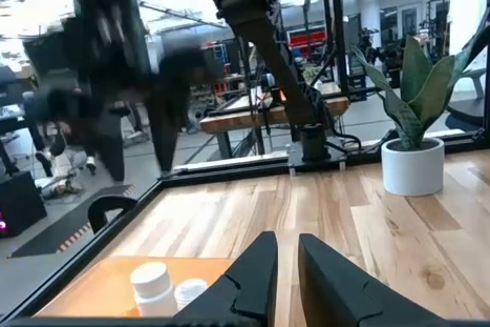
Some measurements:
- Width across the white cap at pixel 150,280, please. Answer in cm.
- 3.4 centimeters.
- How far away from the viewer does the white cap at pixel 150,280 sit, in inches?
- 13.2 inches.
